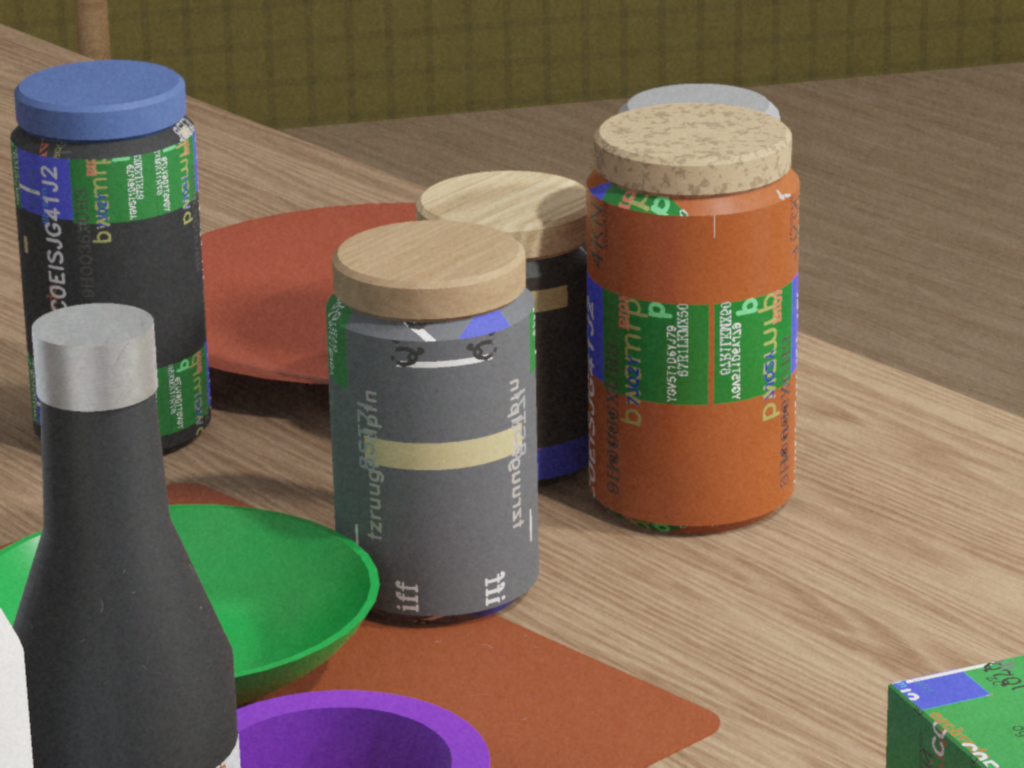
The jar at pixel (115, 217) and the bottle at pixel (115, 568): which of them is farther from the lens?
The jar is further.
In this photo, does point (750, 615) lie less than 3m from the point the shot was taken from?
yes
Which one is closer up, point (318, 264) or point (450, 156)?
It looks like point (318, 264) is nearer.
